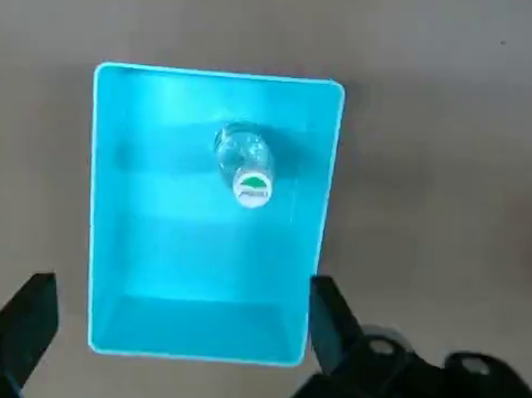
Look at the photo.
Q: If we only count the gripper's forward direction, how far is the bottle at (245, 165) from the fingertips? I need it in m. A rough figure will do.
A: 0.21 m
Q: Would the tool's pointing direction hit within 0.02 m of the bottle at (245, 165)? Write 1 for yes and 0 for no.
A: 0
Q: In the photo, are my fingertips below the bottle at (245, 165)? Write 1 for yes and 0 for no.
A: 1
